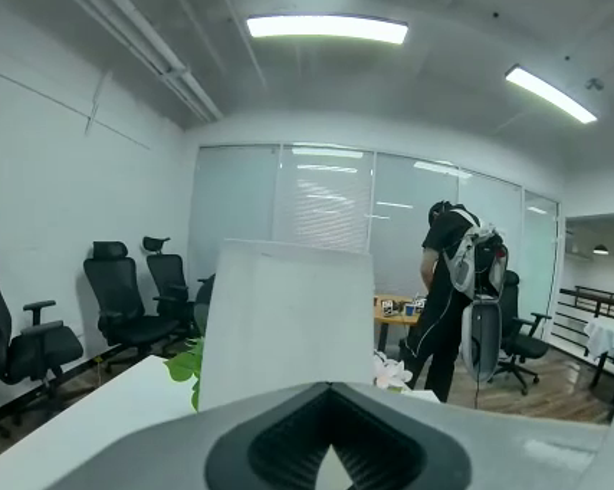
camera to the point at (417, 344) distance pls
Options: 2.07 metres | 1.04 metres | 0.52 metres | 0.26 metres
1.04 metres

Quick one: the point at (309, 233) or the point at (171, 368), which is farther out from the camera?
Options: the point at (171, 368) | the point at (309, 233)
the point at (309, 233)

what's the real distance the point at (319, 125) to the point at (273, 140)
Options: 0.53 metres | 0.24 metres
0.53 metres

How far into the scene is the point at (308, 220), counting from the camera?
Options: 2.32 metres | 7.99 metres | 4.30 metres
2.32 metres

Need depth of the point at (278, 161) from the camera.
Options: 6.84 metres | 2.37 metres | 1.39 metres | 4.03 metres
2.37 metres

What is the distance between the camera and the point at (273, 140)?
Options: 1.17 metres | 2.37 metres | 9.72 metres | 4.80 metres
2.37 metres

